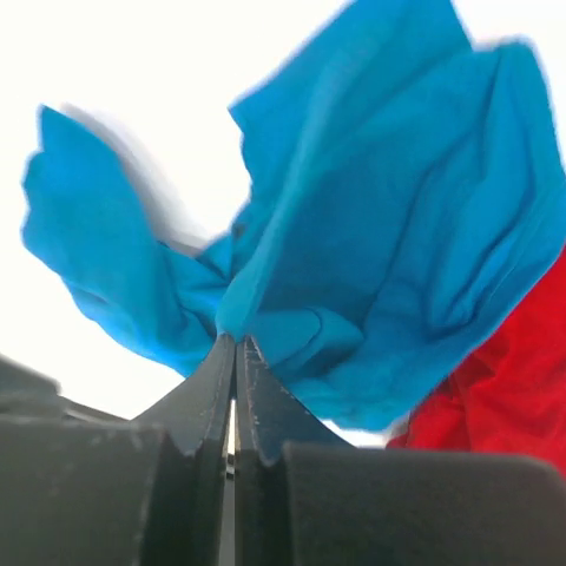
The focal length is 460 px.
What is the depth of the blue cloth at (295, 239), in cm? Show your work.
Real size ≈ 37.6 cm
Edge pixels: (84, 312), (557, 150)
Size in pixels = √((557 - 84)² + (312 - 150)²) = 500 px
Distance = focal length · real size / size in pixels = 460 · 37.6 / 500 = 34.6 cm
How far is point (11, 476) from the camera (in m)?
0.032
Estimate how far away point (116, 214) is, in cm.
38.8
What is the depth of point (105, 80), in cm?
37.9
